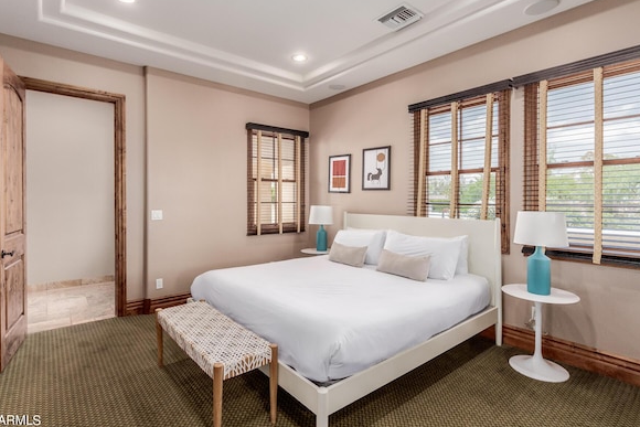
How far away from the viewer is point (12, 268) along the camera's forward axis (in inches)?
110

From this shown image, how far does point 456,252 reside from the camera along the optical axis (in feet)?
10.3

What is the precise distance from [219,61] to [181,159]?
119cm

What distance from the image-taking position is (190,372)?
8.56ft

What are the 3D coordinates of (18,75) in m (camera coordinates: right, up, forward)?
(-2.76, 1.26, 3.12)

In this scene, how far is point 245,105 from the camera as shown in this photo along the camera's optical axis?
458 cm

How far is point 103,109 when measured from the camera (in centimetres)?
518

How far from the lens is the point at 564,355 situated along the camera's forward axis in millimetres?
2800

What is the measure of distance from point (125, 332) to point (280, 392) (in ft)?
6.19

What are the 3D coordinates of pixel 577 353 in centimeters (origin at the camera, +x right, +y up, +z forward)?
(199, -108, 273)

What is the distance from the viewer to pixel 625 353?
2.54 m

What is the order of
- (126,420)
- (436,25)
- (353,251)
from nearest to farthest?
(126,420) → (436,25) → (353,251)

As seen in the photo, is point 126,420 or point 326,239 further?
point 326,239

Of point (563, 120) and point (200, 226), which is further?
point (200, 226)

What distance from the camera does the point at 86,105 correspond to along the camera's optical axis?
5.06 m

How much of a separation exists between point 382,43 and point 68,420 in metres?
3.84

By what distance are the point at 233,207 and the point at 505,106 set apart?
3.25 metres

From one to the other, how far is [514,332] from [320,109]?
12.1 feet

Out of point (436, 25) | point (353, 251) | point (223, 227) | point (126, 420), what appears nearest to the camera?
point (126, 420)

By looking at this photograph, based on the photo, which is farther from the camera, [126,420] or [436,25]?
[436,25]

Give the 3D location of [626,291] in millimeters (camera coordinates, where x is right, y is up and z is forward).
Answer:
(2180, -556, 2516)

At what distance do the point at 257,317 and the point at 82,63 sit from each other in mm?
3137

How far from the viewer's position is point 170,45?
341cm
